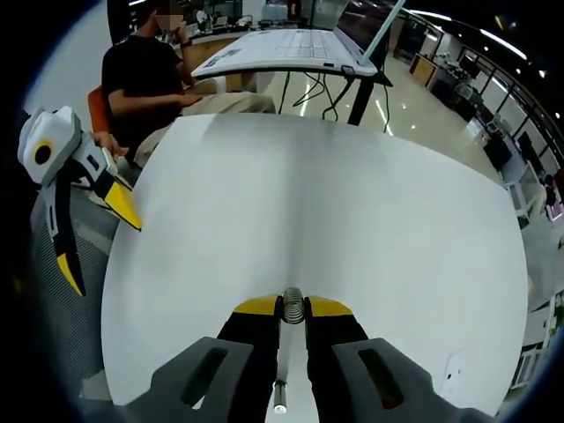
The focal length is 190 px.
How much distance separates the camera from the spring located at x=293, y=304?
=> About 11.2 centimetres.
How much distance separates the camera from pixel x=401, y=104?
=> About 201.9 centimetres.
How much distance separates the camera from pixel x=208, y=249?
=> About 21.4 centimetres.
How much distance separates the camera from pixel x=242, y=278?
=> About 20.3 centimetres.
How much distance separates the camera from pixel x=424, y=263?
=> About 22.1 centimetres.
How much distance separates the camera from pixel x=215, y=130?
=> About 31.0 centimetres.
